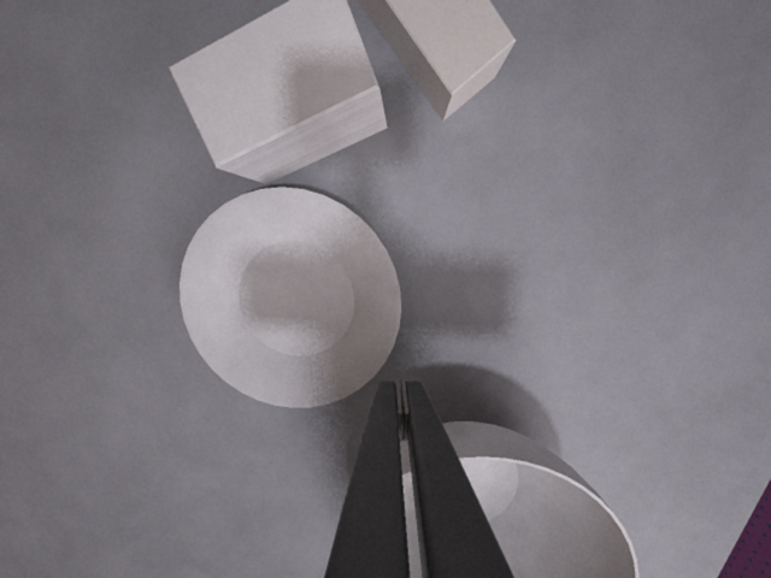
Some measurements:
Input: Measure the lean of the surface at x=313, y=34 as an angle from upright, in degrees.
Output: 90 deg
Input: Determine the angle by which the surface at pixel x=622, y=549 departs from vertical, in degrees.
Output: 3 deg
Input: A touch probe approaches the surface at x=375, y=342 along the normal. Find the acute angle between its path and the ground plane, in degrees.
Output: 67 deg
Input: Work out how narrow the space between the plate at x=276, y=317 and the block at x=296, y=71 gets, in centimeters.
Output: 0.6 cm
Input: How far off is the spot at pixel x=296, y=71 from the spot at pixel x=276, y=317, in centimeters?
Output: 14.2 cm
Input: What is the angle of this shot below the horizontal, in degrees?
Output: 78 deg
